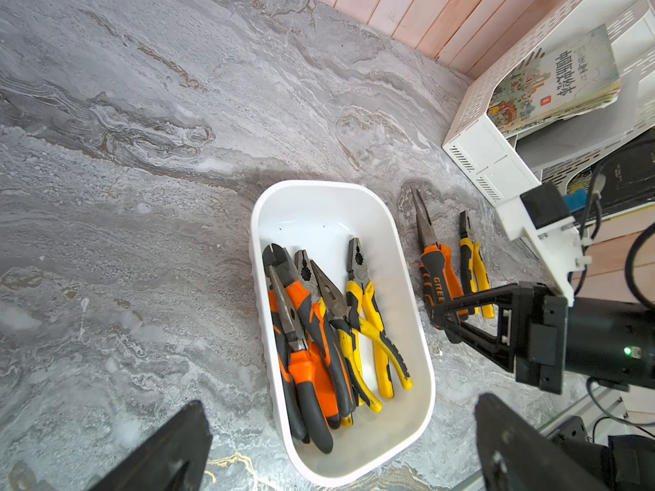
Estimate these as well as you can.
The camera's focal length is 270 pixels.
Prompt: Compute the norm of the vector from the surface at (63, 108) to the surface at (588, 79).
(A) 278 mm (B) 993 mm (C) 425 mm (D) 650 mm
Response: (D)

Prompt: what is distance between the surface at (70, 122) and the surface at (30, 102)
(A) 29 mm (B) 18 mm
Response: (A)

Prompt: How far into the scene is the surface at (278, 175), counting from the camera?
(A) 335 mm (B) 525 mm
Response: (A)

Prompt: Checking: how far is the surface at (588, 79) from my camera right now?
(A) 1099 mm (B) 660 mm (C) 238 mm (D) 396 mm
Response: (D)

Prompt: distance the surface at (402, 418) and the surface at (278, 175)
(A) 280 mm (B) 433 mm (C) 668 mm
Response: (A)

